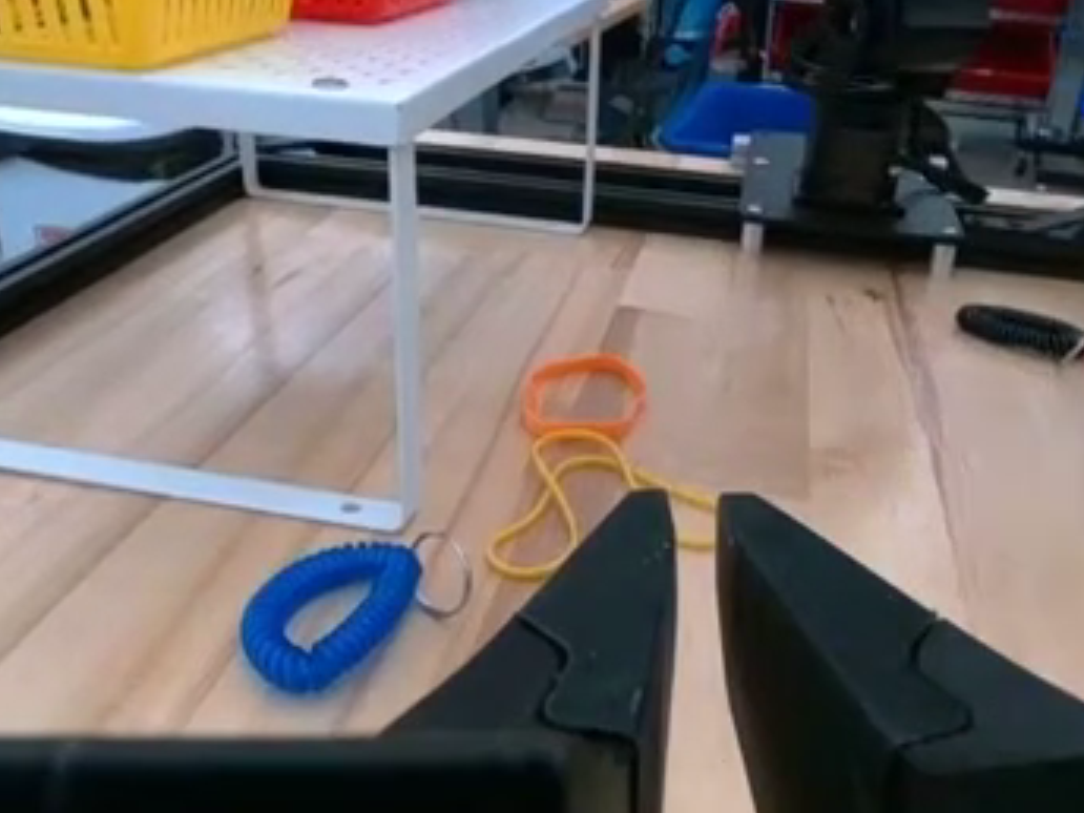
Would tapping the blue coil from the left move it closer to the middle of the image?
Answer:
yes
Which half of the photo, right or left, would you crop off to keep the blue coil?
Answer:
right
